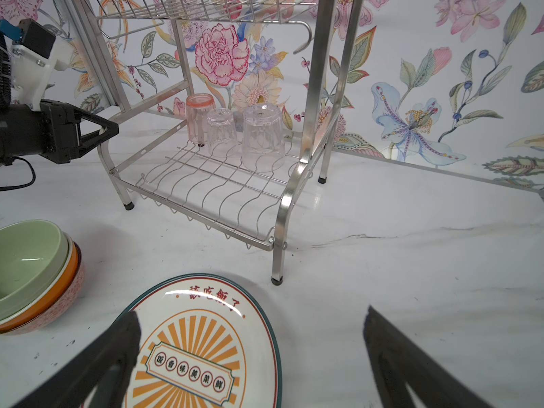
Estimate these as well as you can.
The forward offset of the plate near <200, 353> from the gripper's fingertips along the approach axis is 3.7 in.
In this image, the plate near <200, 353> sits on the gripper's left.
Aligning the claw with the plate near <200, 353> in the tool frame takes 2.1 in left and 7.1 in down.
